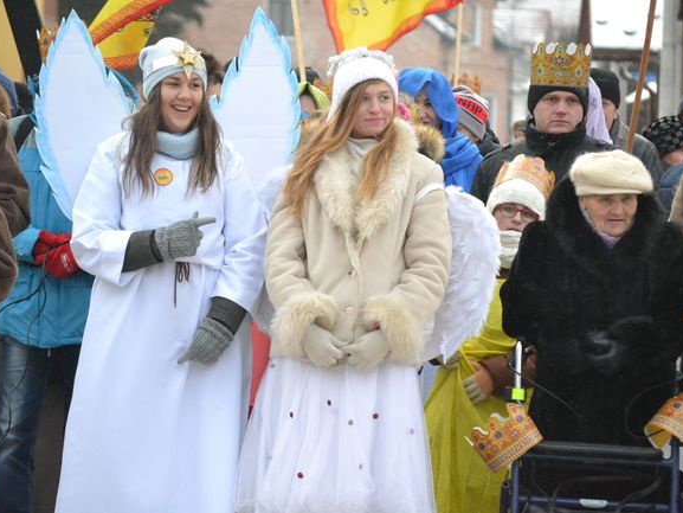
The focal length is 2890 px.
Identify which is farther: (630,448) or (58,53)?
(58,53)

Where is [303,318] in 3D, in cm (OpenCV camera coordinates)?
(-14, 23, 1068)

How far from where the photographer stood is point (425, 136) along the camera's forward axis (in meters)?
13.3

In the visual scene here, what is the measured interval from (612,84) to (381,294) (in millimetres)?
5814

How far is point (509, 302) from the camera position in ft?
37.2

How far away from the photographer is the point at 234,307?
38.3 ft

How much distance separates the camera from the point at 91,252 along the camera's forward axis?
11702 millimetres

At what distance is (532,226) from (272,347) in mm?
1132

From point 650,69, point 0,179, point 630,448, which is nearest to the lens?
point 630,448

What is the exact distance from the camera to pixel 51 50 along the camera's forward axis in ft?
44.4

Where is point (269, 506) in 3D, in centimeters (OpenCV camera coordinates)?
(-27, 93, 1077)

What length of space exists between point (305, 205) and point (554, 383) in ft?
3.91

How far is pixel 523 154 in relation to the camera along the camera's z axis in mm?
13868

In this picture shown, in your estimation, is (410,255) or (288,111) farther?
(288,111)

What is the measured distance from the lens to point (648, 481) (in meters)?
10.9

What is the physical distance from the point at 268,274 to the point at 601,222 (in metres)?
1.31

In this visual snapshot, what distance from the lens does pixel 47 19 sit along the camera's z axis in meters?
26.9

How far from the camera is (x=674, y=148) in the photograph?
16.7 meters

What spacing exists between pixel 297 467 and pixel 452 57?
69.2 feet

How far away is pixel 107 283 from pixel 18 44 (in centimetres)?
551

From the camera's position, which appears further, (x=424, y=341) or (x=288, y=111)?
(x=288, y=111)

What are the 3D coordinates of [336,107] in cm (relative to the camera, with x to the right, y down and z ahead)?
(-2, -60, 1157)

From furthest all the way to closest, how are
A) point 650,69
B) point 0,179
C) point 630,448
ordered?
1. point 650,69
2. point 0,179
3. point 630,448
